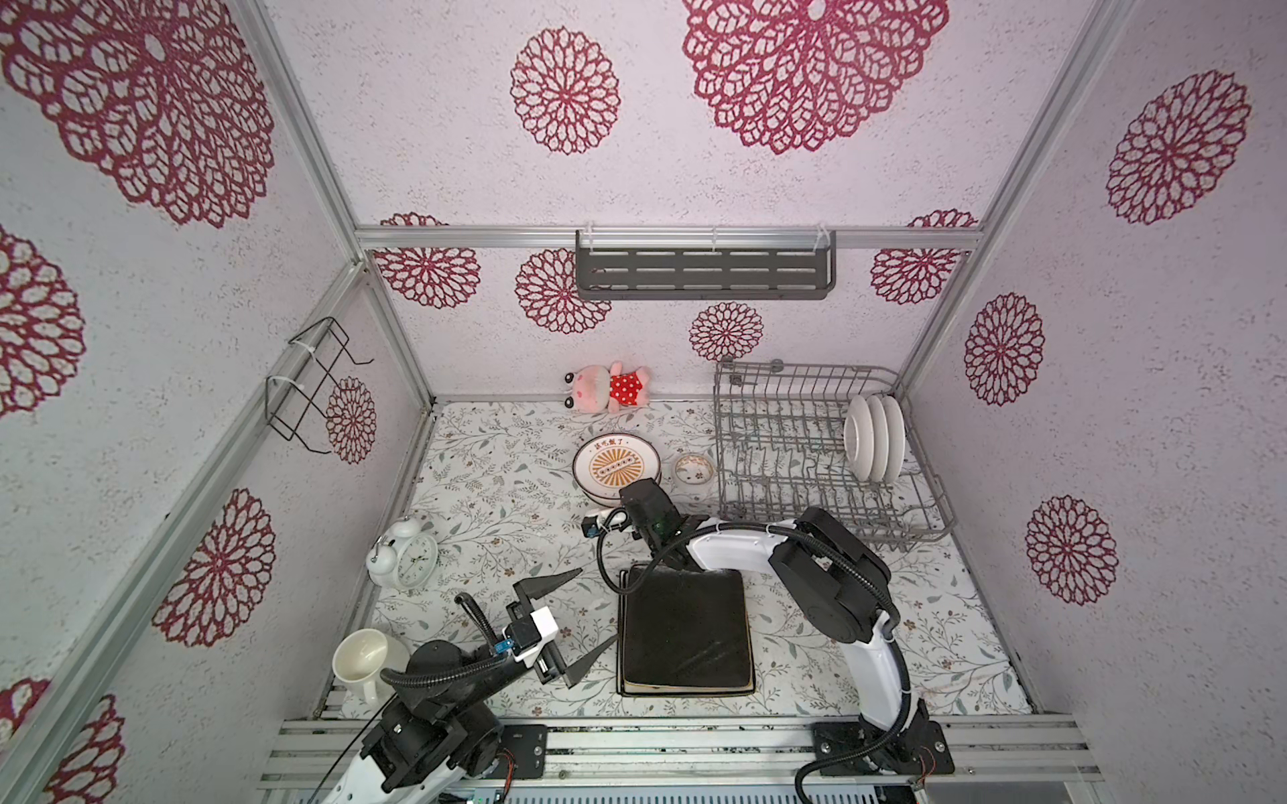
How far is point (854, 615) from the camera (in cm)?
53.1
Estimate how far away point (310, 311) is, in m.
0.849
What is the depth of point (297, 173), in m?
0.828
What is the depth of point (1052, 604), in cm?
82.6
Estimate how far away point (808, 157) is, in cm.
85.6
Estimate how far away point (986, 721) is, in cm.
79.0
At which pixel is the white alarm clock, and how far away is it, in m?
(407, 557), 0.872 m
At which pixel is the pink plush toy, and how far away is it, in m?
(591, 389), 1.162 m
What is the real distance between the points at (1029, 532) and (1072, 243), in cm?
48.0
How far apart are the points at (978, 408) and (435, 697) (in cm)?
107.4
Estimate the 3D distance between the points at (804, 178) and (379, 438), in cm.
98.5
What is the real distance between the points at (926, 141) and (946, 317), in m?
0.374
